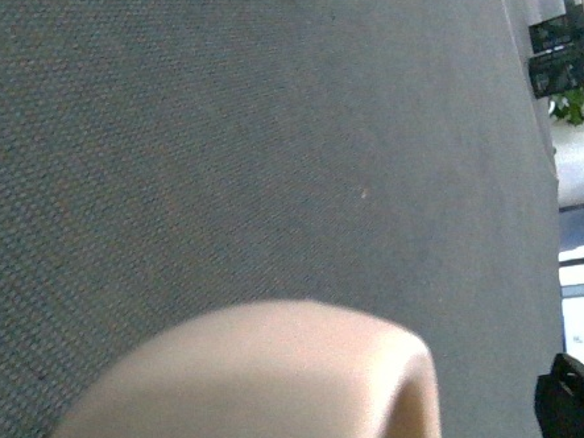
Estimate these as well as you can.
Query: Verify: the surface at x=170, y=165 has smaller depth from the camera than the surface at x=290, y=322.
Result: no
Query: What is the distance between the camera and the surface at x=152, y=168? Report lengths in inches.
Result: 6.0
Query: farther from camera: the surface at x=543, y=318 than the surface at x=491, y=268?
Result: yes
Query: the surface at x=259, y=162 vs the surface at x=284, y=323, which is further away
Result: surface at x=259, y=162
